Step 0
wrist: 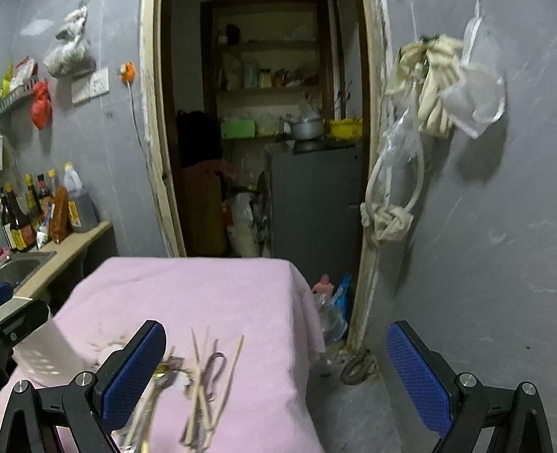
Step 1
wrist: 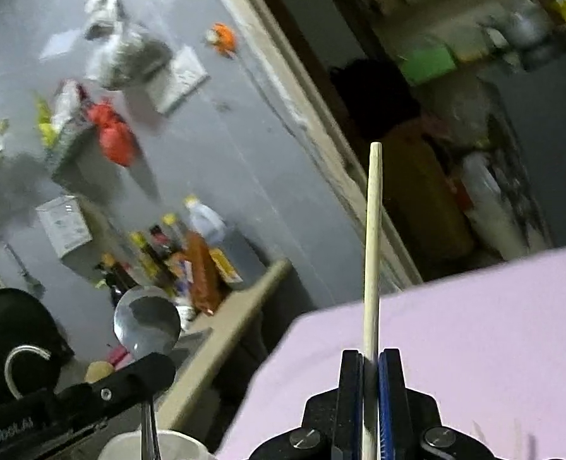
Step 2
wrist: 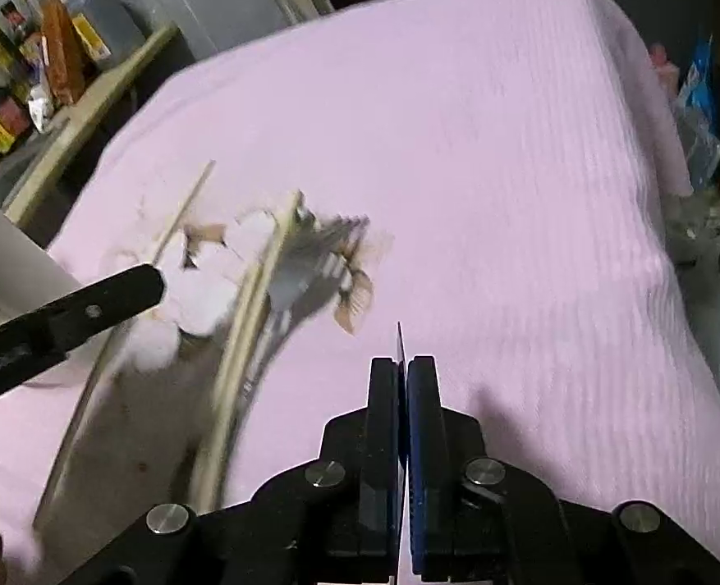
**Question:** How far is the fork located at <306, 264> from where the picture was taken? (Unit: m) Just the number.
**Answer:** 0.233

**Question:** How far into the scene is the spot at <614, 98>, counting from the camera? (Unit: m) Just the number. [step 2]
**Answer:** 0.226

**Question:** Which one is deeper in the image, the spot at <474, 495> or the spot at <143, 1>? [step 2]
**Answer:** spot at <143, 1>

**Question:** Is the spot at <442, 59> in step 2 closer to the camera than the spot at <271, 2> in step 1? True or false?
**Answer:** true

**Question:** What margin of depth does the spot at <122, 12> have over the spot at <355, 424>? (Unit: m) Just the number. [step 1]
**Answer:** 0.712

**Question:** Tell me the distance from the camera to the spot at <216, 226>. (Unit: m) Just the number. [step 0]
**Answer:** 1.759

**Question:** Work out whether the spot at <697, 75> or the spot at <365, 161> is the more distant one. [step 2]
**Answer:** spot at <697, 75>

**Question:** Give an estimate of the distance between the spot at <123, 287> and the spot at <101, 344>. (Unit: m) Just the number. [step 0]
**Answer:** 0.146

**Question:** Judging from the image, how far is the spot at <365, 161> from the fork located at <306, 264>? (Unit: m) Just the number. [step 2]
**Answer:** 0.078

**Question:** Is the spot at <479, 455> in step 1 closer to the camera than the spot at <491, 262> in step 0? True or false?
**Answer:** true

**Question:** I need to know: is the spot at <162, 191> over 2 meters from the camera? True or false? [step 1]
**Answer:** false

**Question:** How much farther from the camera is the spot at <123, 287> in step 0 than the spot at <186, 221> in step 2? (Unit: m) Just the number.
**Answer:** 0.135

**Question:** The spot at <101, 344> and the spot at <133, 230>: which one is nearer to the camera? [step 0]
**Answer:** spot at <101, 344>

